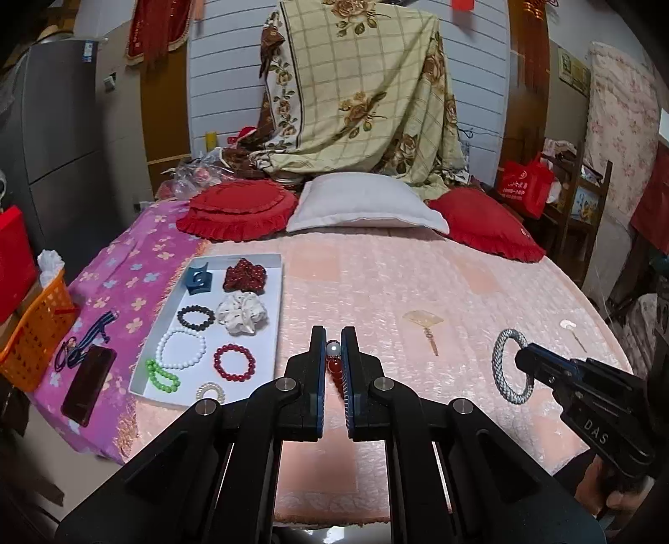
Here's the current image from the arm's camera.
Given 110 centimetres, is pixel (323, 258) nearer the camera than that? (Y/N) Y.
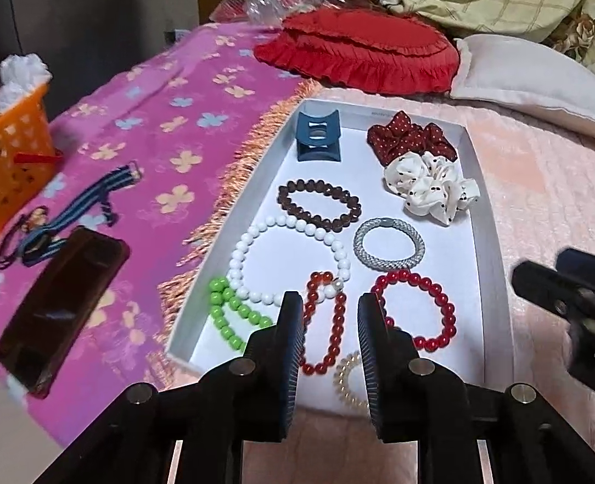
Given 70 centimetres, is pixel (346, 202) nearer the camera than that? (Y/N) Y.
